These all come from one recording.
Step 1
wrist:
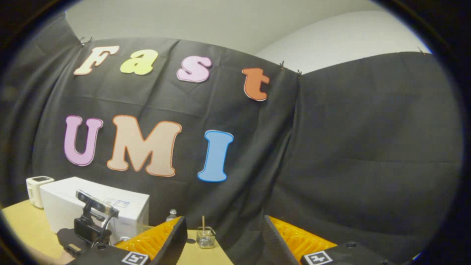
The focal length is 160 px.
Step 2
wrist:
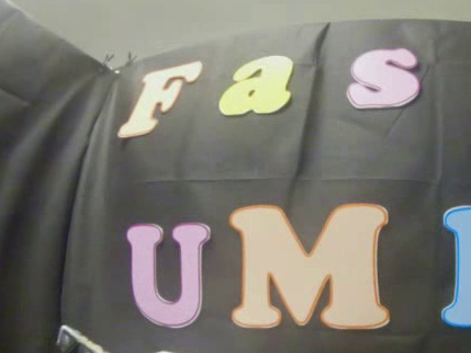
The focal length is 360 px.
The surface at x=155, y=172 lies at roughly 1012 mm from the camera.
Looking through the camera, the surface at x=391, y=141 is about 765 mm away.
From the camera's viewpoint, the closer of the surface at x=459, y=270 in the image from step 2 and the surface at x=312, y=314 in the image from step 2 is the surface at x=459, y=270 in the image from step 2.
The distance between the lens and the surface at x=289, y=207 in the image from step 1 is 752 mm.
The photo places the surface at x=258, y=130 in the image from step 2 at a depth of 926 mm.
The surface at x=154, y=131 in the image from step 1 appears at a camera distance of 715 mm.
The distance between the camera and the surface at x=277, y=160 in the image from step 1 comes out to 934 mm.
